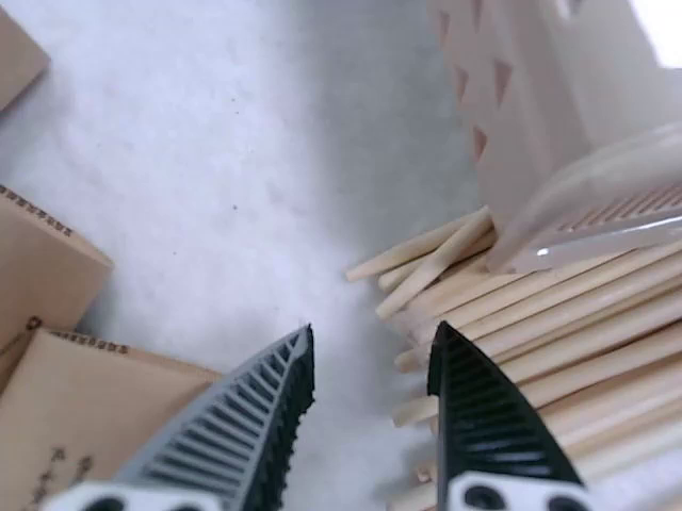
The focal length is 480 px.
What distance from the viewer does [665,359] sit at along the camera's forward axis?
0.149 m

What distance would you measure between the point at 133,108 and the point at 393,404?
0.150 meters

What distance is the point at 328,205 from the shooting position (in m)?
0.176

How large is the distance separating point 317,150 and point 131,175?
73 mm

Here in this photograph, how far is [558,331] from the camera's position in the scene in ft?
0.513

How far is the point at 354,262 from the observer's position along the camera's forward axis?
172 mm

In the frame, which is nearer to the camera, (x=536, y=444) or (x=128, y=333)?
(x=536, y=444)

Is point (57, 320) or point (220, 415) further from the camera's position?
point (57, 320)

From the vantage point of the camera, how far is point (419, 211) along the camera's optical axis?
17.2 centimetres

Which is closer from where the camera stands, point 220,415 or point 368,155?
point 220,415

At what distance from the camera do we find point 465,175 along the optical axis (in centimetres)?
17.1

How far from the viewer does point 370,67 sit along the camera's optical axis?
181mm

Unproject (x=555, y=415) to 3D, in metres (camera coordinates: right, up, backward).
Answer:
(0.066, -0.049, -0.149)

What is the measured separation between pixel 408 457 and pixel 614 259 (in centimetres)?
9.3

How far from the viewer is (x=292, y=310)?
17.3 cm

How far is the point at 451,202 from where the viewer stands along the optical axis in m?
0.171

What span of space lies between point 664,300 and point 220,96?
0.169m

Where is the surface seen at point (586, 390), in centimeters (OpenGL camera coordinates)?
(7.7, -4.2, -15.2)

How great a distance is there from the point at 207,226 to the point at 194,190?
0.050 feet

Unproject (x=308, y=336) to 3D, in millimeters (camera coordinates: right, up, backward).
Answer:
(-9, -22, -130)

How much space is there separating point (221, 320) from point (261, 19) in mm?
118
